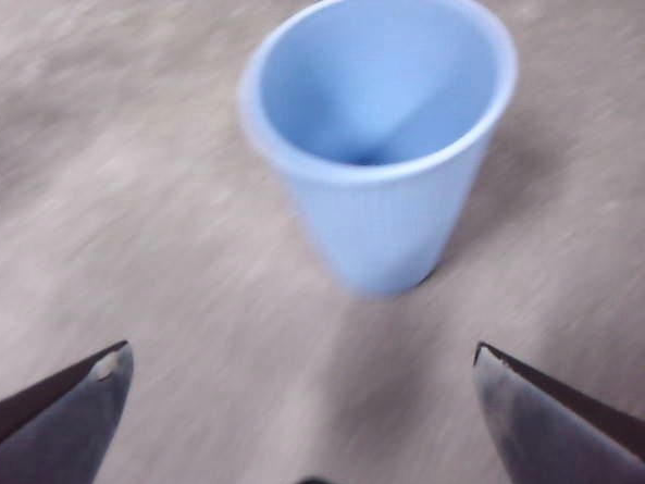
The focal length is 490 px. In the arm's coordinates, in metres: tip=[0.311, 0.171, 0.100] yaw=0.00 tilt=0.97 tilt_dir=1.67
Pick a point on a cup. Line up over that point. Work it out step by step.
Cup: pixel (380, 131)
Where the gripper would land: (332, 436)
Gap right in the image ≈ 0.030 m
Gap up in the image ≈ 0.118 m
Image right, in the arm's axes = (cos(yaw), sin(yaw)) = (cos(0.00), sin(0.00)) = (1.000, 0.000)
Image up, in the arm's axes = (-sin(yaw), cos(yaw)) = (0.000, 1.000)
Move = gap right · image right + gap up · image up = 0.030 · (1.000, 0.000) + 0.118 · (0.000, 1.000) = (0.030, 0.118) m
Target = tip + move = (0.311, 0.171) + (0.030, 0.118) = (0.341, 0.289) m
Length of the move = √(0.030² + 0.118²) = 0.122 m
Lined up already (within 0.02 m)? 0.122 ≥ 0.02, so no
